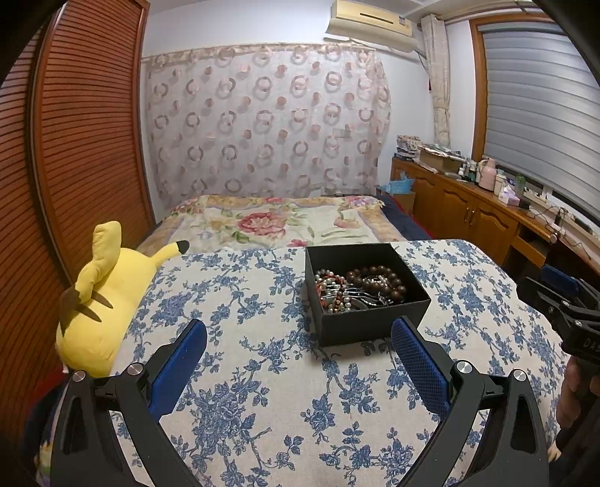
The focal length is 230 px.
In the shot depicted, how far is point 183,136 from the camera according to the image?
1704 millimetres

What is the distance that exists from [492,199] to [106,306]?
189.2 cm

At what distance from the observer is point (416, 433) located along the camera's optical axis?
0.148 m

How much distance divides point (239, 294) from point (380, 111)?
7.431ft

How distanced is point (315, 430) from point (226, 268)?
280mm

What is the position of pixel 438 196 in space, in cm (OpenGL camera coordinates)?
(109.9, 46.2, -154.7)

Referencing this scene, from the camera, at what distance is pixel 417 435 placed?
14.5 centimetres

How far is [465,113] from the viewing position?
1.369 metres

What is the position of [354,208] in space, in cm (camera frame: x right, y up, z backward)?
(34.1, 29.0, -137.5)

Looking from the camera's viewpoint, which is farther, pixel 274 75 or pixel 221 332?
pixel 274 75

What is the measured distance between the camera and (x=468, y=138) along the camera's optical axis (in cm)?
144.6

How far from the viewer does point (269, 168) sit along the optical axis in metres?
2.024

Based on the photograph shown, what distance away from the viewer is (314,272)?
1.102 ft

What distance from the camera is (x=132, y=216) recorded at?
93.5cm

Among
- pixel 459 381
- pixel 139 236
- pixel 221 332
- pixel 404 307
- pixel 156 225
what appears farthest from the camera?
pixel 156 225

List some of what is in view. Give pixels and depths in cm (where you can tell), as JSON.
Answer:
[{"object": "yellow plush toy", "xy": [101, 299]}, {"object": "blue-flowered tablecloth", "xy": [263, 393], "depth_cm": 19.6}, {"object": "floral cover", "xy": [281, 221], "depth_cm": 120.7}, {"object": "black open box", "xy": [369, 318], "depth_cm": 22.5}]

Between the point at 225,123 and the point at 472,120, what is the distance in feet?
7.220
